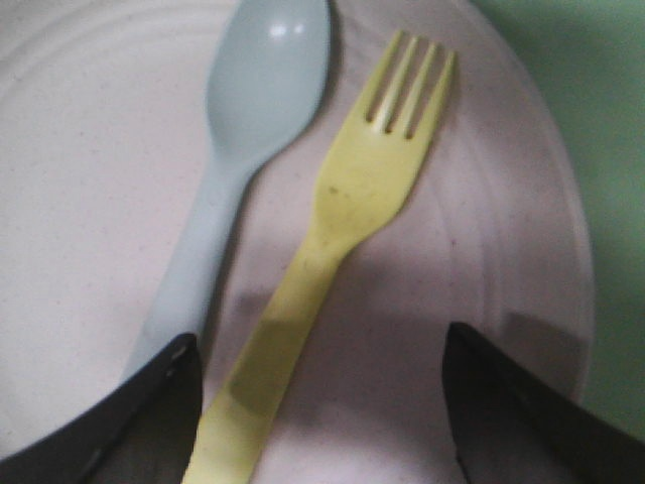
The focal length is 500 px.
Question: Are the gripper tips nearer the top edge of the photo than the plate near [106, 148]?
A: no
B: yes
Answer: A

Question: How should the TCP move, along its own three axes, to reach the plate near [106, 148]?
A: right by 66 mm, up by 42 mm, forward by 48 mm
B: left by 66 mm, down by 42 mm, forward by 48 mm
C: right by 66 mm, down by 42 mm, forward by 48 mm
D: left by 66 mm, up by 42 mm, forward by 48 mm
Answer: D

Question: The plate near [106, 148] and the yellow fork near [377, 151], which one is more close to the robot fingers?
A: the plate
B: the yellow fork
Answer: B

